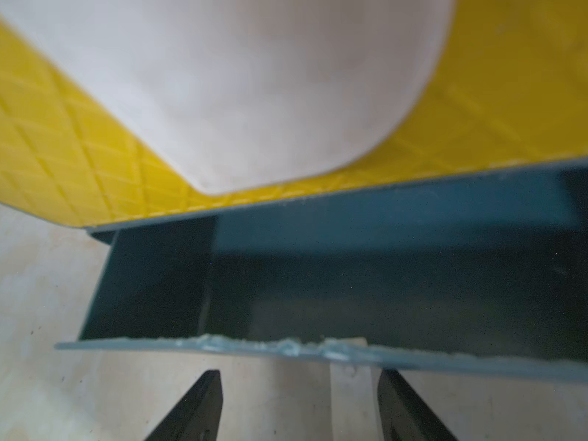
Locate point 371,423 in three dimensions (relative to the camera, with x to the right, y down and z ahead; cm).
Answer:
(3.2, 7.9, 9.9)

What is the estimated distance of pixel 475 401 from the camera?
0.299 ft

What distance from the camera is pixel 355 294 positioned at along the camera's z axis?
0.399ft

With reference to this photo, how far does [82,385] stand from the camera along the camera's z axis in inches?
6.29

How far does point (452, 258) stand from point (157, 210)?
12.3cm

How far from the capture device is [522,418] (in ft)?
0.28

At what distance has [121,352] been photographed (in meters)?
0.16

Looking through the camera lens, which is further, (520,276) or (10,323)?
(10,323)

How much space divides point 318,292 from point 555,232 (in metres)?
0.11

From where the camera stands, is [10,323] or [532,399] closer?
[532,399]

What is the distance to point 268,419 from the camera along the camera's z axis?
11.4cm

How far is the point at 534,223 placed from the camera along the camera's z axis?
107mm

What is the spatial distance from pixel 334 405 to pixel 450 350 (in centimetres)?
5.5

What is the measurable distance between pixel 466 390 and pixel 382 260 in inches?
2.29

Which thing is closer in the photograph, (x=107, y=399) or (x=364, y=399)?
(x=364, y=399)

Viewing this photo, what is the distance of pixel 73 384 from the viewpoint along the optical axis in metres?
0.16

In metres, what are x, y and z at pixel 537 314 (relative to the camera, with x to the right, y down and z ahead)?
(0.098, 0.035, 0.095)

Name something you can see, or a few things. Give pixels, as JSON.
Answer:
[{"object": "drawer", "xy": [450, 358]}]
